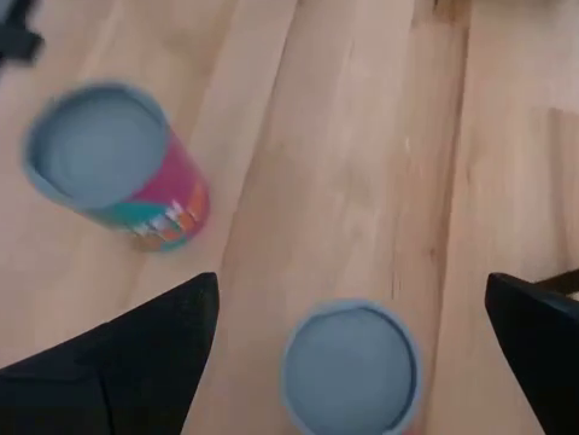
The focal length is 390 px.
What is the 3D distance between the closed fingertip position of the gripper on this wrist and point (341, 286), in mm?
135

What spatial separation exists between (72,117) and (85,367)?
0.538ft

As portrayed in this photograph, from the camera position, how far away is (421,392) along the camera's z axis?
21.8 cm

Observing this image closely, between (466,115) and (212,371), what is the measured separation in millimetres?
239

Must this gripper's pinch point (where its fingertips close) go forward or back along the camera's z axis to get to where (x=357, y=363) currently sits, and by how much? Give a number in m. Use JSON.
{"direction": "forward", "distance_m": 0.071}

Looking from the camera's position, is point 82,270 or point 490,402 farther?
point 82,270

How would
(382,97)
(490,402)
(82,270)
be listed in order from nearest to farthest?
(490,402)
(82,270)
(382,97)

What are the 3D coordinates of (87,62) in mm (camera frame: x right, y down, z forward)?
(-149, -115, 302)

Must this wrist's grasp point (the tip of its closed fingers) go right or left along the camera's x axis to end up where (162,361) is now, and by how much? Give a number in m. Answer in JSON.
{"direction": "left", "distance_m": 0.044}

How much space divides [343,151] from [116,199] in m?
0.15

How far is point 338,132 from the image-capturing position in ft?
0.90

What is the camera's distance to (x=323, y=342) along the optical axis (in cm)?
18.2

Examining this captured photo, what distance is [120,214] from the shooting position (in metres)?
0.19

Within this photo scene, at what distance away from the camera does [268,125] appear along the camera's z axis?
0.28m

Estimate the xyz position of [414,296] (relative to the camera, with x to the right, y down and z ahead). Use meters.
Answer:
(0.077, 0.049, 0.235)

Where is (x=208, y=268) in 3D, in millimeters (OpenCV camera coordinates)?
(-50, 32, 248)

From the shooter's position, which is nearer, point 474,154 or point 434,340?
point 434,340

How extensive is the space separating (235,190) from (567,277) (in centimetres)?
20.1

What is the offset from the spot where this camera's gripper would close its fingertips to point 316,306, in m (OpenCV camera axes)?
(-0.003, 0.034, 0.129)

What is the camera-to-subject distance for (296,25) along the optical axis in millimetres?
304

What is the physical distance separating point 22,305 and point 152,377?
0.22 metres

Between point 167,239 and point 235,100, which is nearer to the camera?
point 167,239

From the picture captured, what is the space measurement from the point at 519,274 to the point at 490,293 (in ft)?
0.53

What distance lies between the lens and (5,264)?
0.26 m

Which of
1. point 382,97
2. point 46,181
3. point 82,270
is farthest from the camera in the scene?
point 382,97

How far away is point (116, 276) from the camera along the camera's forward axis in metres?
0.25

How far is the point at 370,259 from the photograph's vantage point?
244mm
